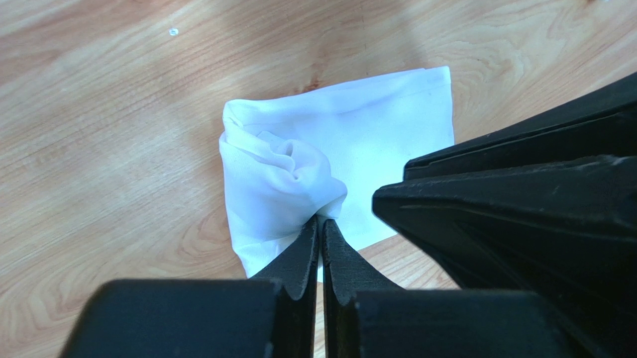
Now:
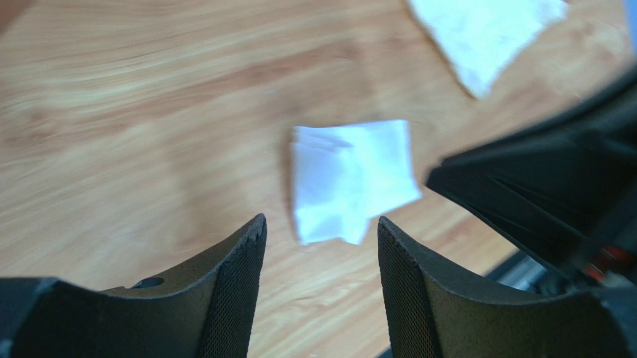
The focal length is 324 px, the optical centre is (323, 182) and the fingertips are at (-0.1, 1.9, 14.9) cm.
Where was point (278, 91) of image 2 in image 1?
[185, 28]
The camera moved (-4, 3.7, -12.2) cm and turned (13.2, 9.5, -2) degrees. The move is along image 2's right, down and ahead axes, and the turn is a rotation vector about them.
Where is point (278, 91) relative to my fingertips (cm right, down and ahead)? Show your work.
Match in image 1: (185, 28)
Lens distortion: small
Without the rotation = (185, 28) rotated by (-13.2, -9.5, 2) degrees = (135, 98)
Parallax in x = 135 - 278 = -143 px
Pixels from centre = 135 - 323 = -188 px
Depth = (focal length · move right - pixels from centre · move ahead) / parallax = (324 · (-4) - (-188) · (-12.2)) / (-143) = (-1296 - 2293.6) / (-143) = -3589.6 / (-143) = 25.1 cm
Right of the camera = (x - centre x) · depth / focal length = (278 - 323) · 25.1 / 324 = -3.5 cm
Down from the camera = (y - centre y) · depth / focal length = (91 - 182) · 25.1 / 324 = -7.0 cm
Offset = (right, down, depth) - fingertips = (-3.5, -7.0, 25.1) - (-0.1, 1.9, 14.9) = (-3.4, -8.9, 10.2) cm
Between the fingers? no
